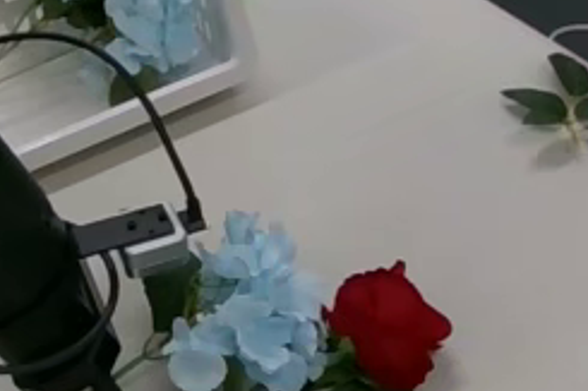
With the gripper camera view in mind, would the red flower be wider than 2 cm? Yes.
If we moved the red flower instead of the camera, which way sideways would it need to go to be horizontally centred in the photo? Left.
